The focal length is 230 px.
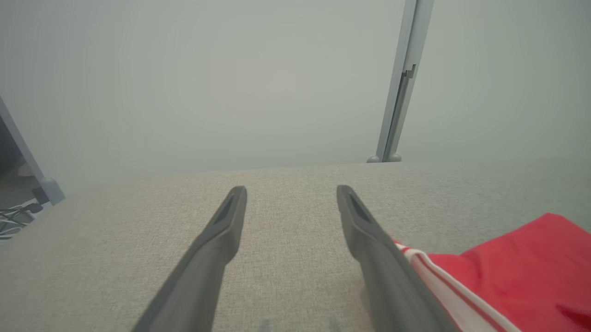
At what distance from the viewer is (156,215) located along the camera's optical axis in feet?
0.891

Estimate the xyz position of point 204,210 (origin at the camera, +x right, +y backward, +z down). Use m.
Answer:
(-0.113, -0.275, 0.043)

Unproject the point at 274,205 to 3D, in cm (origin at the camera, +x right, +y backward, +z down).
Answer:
(-2.7, -28.3, 3.7)

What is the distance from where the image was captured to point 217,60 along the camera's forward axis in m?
0.523

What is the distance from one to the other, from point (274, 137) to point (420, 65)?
44.6 centimetres

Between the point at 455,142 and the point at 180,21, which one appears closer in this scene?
the point at 180,21

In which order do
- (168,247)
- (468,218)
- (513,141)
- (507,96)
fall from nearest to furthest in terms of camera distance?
(168,247) < (468,218) < (507,96) < (513,141)

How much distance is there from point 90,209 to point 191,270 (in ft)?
1.089

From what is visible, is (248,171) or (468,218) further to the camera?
(248,171)

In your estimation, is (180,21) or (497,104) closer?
(180,21)

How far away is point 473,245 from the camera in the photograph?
0.219 meters

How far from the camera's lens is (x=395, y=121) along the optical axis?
2.213ft

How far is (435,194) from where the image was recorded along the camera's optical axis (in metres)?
0.298

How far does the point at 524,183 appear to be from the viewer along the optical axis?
13.41 inches

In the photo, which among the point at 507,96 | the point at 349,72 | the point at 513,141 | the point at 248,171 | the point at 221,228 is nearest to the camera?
the point at 221,228

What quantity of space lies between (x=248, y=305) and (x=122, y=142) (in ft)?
2.006

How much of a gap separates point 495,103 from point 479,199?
1.921 feet

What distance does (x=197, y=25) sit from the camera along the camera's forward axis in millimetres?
484

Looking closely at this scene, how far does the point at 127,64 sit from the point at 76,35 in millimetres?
111

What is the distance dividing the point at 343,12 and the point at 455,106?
43.3cm

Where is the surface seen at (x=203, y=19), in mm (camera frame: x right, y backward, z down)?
(-204, -481, -345)

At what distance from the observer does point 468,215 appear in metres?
0.260

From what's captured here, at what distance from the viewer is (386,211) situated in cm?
26.7
